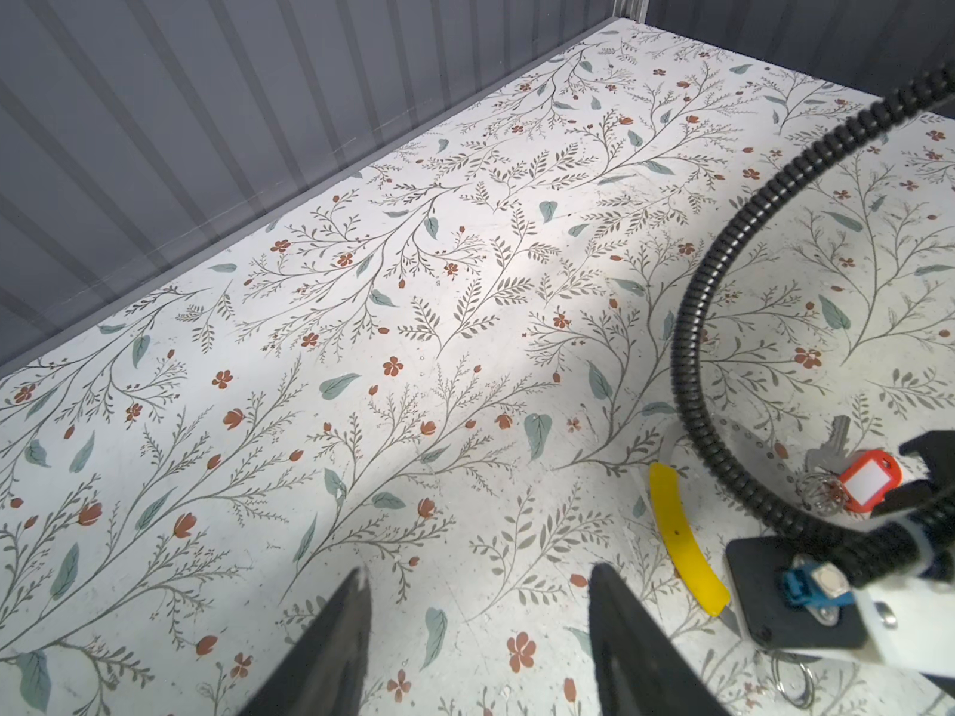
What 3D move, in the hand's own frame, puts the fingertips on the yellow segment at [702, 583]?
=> right: 0.129 m, down: 0.121 m and forward: 0.087 m
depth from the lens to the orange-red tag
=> 0.248 m
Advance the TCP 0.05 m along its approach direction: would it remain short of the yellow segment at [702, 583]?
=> yes
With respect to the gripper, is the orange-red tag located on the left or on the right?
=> right
